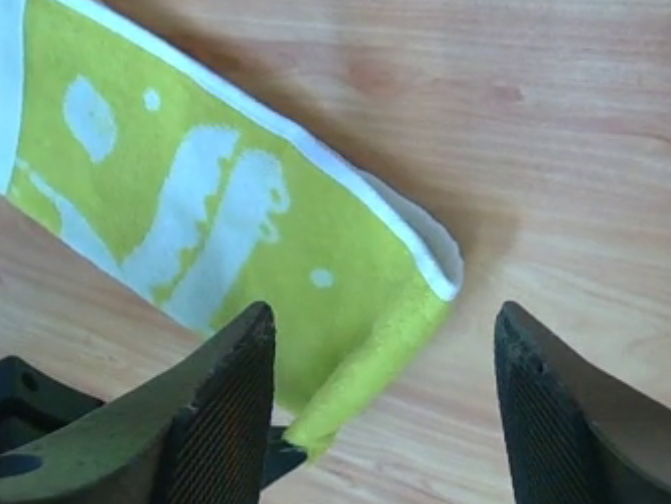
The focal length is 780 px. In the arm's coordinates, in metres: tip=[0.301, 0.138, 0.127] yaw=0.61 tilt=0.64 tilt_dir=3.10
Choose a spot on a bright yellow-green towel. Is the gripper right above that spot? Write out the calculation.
Bright yellow-green towel: at (165, 175)
Where the gripper would land: (579, 126)
Gap right in the picture ≈ -0.168 m
Gap up in the picture ≈ -0.051 m
Picture right, in the arm's axes = (cos(yaw), sin(yaw)) = (cos(0.61), sin(0.61)) = (0.820, 0.573)
Picture up, in the arm's axes = (-sin(yaw), cos(yaw)) = (-0.573, 0.820)
Move = gap right · picture right + gap up · picture up = -0.168 · (0.820, 0.573) + (-0.051) · (-0.573, 0.820) = (-0.109, -0.138) m
Goal = tip + move = (0.301, 0.138) + (-0.109, -0.138) = (0.192, 0.000) m
Length of the move = √((-0.109)² + (-0.138)²) = 0.176 m
Lined up (within 0.02 m)? 0.176 ≥ 0.02, so no
